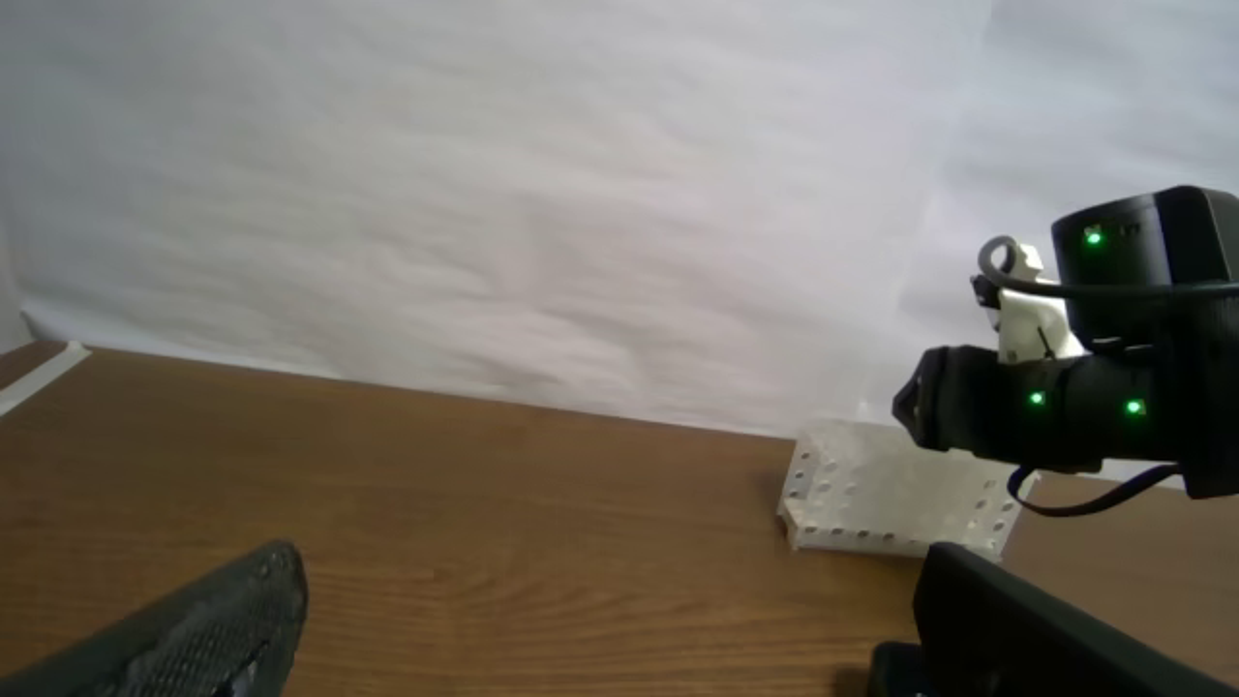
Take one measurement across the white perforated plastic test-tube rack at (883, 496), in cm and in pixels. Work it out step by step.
True size ≈ 17.6 cm
Edge pixels: (784, 483), (1008, 495)
Size in pixels = √((1008 - 784)² + (495 - 483)²) = 224 px
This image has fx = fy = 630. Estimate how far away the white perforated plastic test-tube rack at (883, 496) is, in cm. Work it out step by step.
Distance = focal length × true size / size in pixels = 630 × 17.6 / 224 = 49.5 cm
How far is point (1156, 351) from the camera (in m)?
0.285
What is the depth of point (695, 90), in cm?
54.6
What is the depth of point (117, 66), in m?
0.547
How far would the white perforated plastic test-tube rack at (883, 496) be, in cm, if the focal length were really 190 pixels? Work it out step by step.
Distance = focal length × true size / size in pixels = 190 × 17.6 / 224 = 14.9 cm
